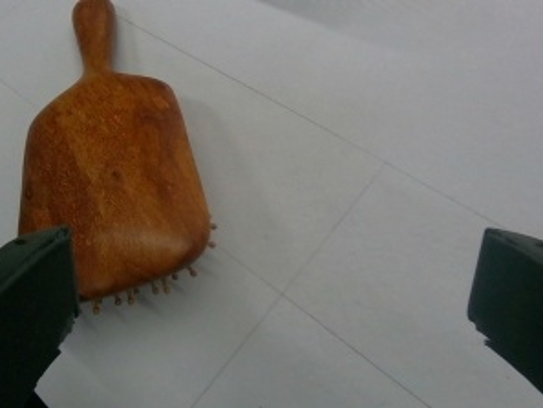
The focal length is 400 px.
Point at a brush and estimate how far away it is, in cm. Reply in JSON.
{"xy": [114, 174], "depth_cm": 17.2}
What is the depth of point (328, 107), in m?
0.237
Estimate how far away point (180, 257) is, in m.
0.155
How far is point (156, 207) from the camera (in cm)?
16.3
